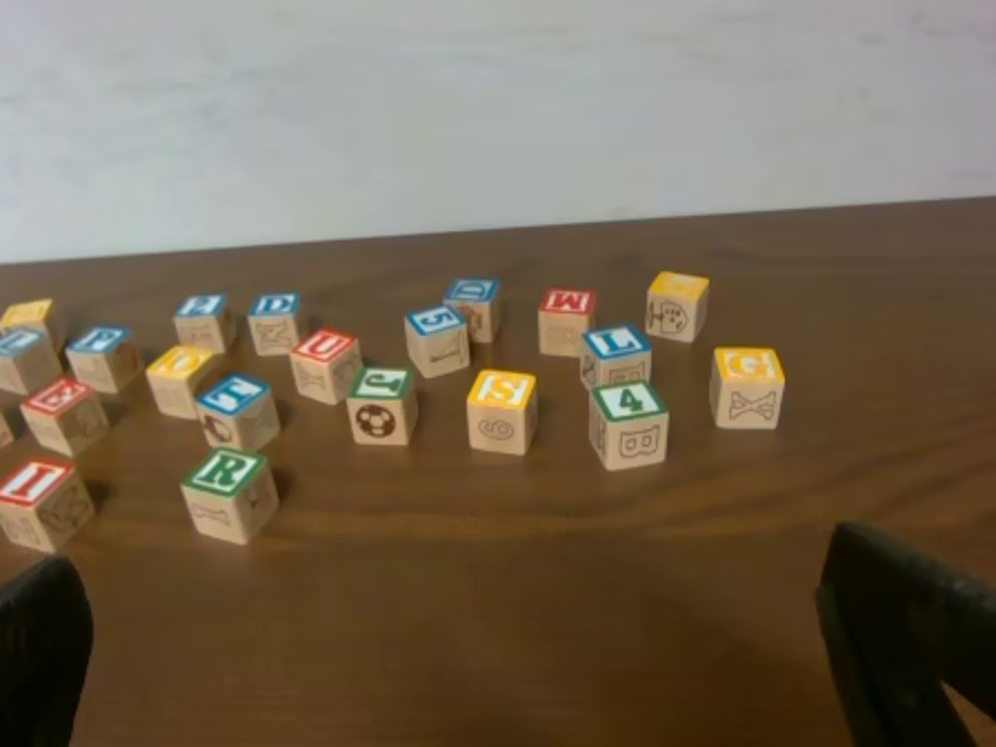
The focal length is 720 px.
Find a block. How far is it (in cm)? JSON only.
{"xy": [227, 490], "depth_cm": 32.1}
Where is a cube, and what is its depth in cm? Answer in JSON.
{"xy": [503, 390], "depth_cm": 36.3}
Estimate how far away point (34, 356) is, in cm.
45.7
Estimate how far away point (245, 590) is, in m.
0.31
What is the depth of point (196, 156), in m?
0.60
